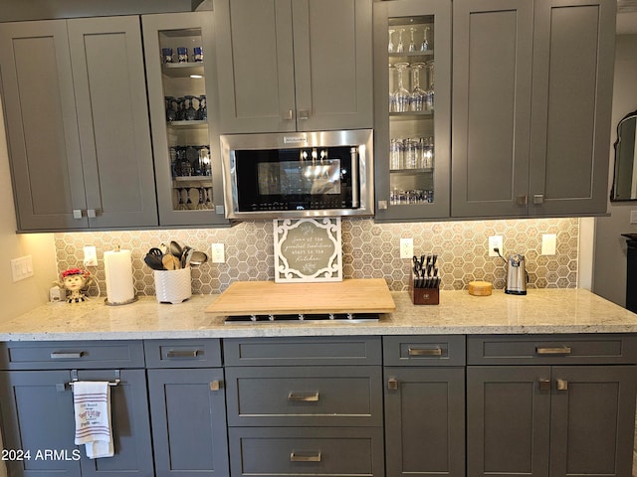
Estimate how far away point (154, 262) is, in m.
2.234
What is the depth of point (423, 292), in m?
2.074
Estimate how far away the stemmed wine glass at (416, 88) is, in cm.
201.2
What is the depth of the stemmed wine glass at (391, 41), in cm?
196.7
